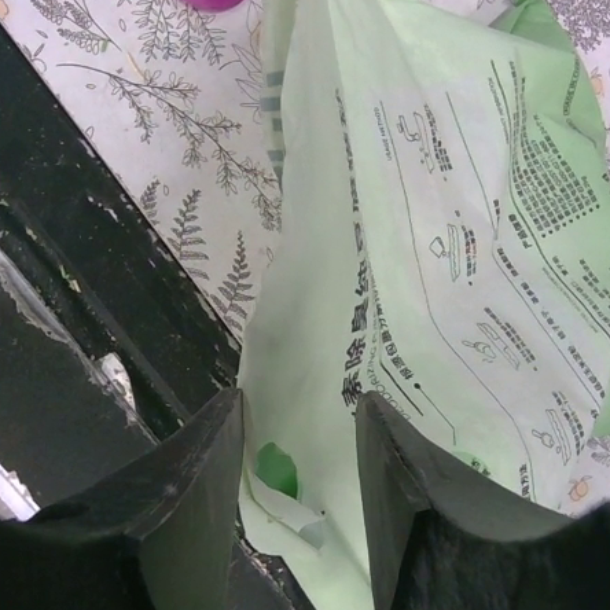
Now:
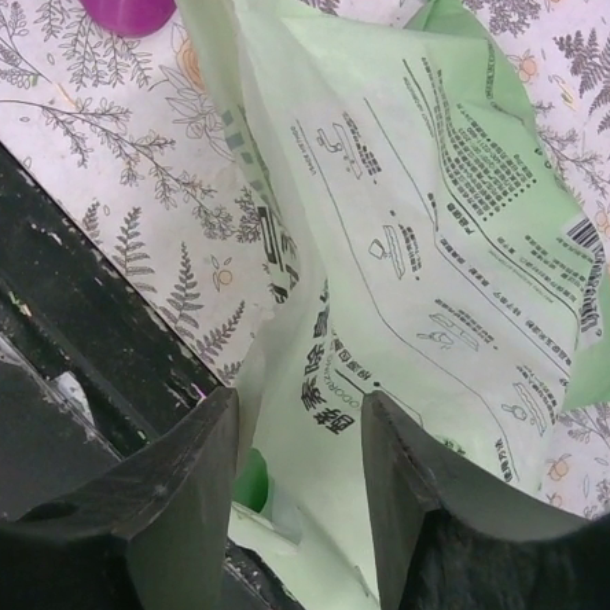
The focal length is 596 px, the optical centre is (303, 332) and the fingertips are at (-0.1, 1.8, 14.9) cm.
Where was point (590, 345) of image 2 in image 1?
out of view
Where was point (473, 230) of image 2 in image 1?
[530, 244]
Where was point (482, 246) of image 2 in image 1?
[537, 263]
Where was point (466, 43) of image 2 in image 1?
[553, 54]
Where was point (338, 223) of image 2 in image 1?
[405, 213]
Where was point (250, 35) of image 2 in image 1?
[347, 8]
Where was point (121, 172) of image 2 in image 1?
[184, 152]
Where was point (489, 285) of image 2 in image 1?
[539, 303]
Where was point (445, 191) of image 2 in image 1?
[510, 201]
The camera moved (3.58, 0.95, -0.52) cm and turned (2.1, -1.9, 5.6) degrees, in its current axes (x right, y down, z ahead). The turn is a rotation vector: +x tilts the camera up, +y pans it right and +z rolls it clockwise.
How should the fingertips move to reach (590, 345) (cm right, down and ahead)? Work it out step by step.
Same point in image 1: out of view, so can't triangulate
Depth by eye: about 29.3 cm
Right of the camera = (x - centre x) * depth / focal length = (590 - 303) * 29.3 / 596 = 14.1 cm
Down from the camera = (y - centre y) * depth / focal length = (345 - 332) * 29.3 / 596 = 0.6 cm
From the fingertips = (right, down, depth) - fingertips = (14.1, 0.6, 29.3) - (-0.1, 1.8, 14.9) = (14.2, -1.2, 14.4) cm
Between the fingers? no
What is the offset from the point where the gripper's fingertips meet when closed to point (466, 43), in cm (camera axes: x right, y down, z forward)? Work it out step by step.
Same point in image 1: (553, 54)
Lens distortion: small
With the camera's turn undone = (553, 54) rotated by (-2.1, 1.9, -5.6) degrees = (545, 53)
Parallax in x = 545 - 466 = 79 px
Pixels from centre = 545 - 303 = 242 px
Depth = (focal length * move right - pixels from centre * move ahead) / parallax = (596 * 3.58 - 242 * (-0.52)) / 79 = (2133.68 - (-125.84)) / 79 = 2259.52 / 79 = 28.6 cm
Right of the camera: about 7.9 cm
Down from the camera: about -14.0 cm
From the fingertips = (right, down, depth) - fingertips = (7.9, -14.0, 28.6) - (-0.1, 1.8, 14.9) = (8.0, -15.8, 13.7) cm
Between the fingers? no
